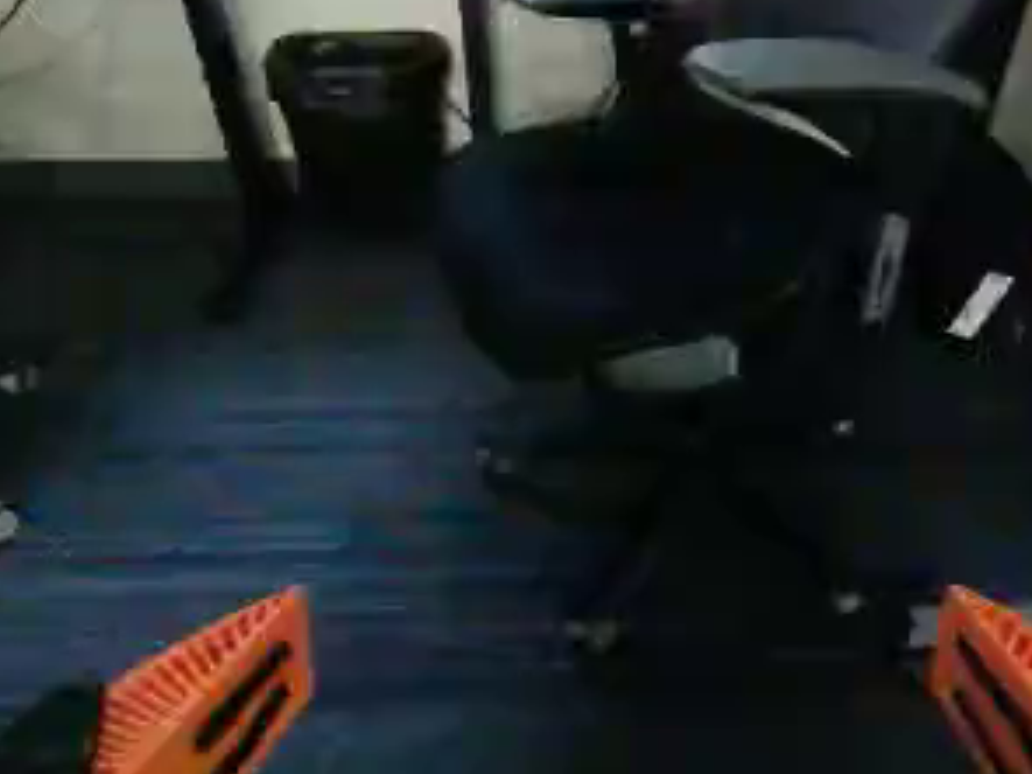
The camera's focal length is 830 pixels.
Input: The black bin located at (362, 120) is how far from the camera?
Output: About 180.3 centimeters.
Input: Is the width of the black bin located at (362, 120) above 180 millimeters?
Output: Yep.
